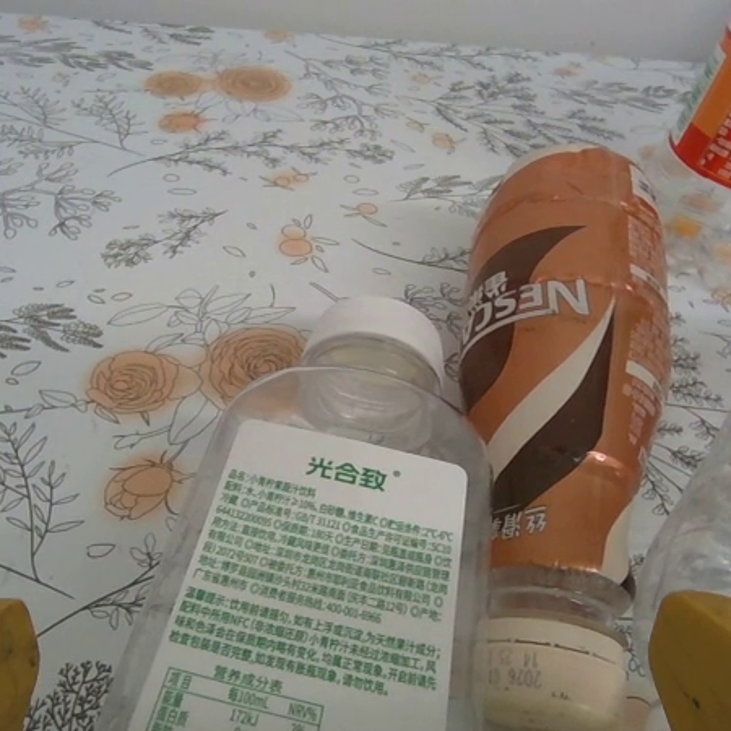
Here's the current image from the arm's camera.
Question: Is the brown coffee bottle @ (556, 406) closer to the image's left edge than to its right edge?
Answer: no

Question: If you stood behind the camera looking the way it points, which hand would be on the side of the brown coffee bottle @ (556, 406): left or right?
Answer: right

